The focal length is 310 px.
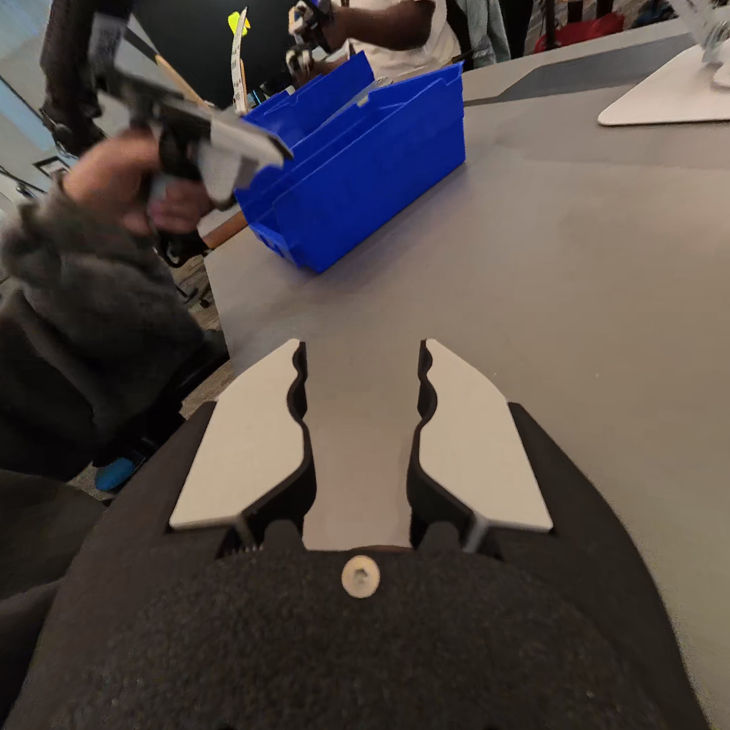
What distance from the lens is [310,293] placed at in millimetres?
384

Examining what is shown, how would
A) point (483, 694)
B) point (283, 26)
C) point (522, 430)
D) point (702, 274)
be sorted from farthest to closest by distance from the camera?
point (283, 26)
point (702, 274)
point (522, 430)
point (483, 694)

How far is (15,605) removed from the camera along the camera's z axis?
177 millimetres

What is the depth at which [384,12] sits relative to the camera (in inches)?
35.36

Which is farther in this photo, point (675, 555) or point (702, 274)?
point (702, 274)

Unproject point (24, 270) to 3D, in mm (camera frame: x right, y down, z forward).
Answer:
(-300, -83, 270)

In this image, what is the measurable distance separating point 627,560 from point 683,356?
0.171 meters

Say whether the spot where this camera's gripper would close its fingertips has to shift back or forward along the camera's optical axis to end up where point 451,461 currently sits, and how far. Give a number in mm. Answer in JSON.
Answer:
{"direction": "back", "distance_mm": 70}

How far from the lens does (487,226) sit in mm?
314

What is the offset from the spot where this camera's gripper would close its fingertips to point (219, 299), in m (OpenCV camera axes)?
(-0.237, -0.098, 0.358)

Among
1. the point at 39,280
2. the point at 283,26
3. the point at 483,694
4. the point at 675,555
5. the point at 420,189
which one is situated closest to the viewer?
the point at 483,694

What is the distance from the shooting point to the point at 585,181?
0.954ft

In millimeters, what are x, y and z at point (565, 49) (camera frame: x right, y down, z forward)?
(349, -548, 533)

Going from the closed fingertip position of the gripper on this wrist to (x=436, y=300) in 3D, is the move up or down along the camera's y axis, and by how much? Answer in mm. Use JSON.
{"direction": "up", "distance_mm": 49}

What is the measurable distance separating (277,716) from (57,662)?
0.034 m

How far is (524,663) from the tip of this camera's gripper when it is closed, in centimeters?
11.6

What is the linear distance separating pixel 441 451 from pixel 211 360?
402 millimetres

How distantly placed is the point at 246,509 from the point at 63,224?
1.155 ft

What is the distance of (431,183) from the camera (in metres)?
0.415

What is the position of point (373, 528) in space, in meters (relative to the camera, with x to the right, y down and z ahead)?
(0.005, 0.095, 0.178)

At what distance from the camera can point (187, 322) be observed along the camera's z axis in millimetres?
380

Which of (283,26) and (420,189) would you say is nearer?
(420,189)

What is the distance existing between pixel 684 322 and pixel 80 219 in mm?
459

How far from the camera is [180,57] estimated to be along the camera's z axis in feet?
8.965

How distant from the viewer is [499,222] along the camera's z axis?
30.9 centimetres

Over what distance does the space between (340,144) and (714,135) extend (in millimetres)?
447
